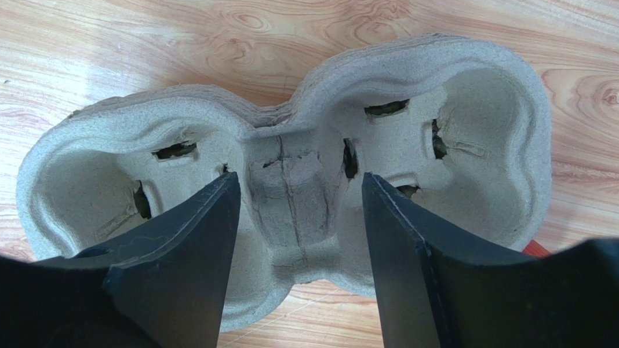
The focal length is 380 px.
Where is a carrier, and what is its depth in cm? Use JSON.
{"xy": [458, 105], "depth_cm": 18.0}
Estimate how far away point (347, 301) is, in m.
0.252
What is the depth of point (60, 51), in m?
0.199
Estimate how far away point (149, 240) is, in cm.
8.1
